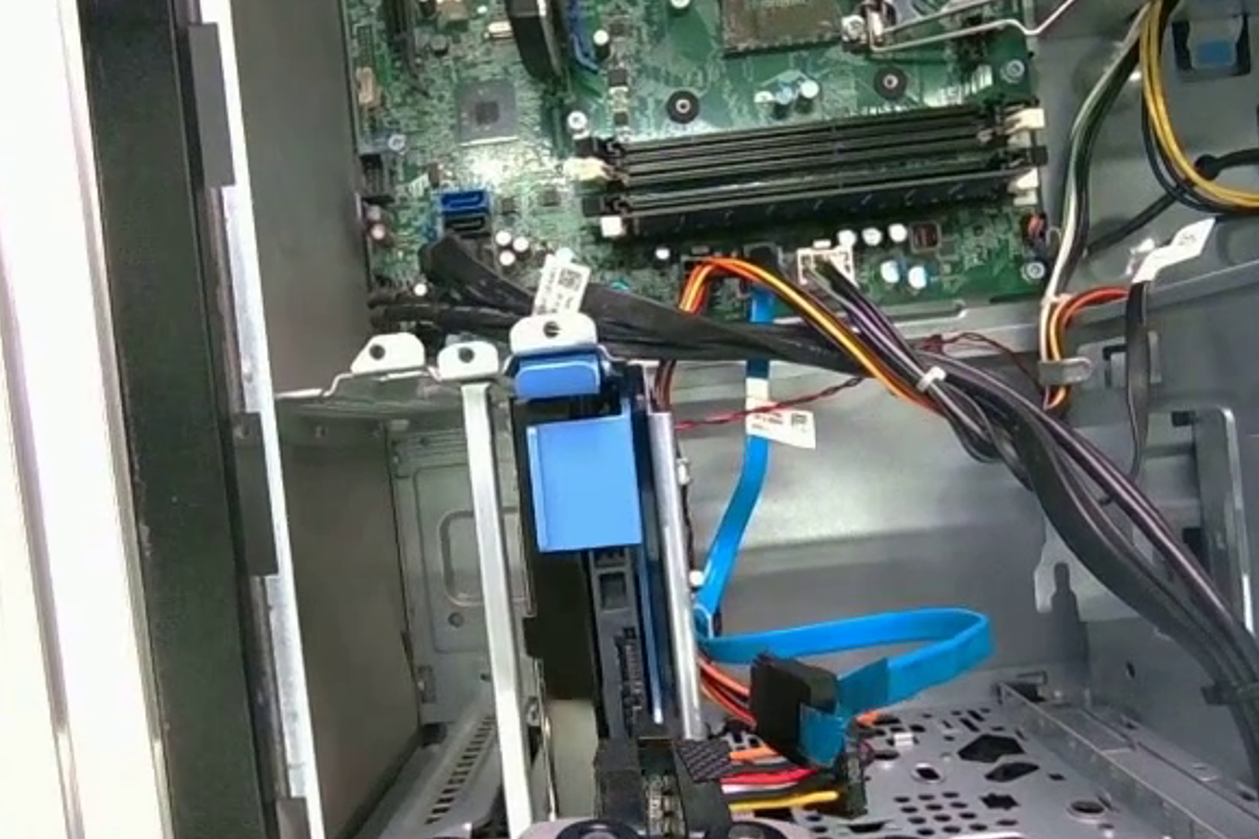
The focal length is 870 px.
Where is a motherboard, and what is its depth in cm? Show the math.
Location: (638, 96)
Opposite edges: (355, 111), (1038, 111)
Apparent size = 1038 - 355 = 683 px
Actual size ≈ 24.0 cm
Depth = focal length * actual size / apparent size = 870 * 24.0 / 683 = 30.6 cm
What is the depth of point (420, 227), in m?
0.316
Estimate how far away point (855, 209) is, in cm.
30.5
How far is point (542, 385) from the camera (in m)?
0.172
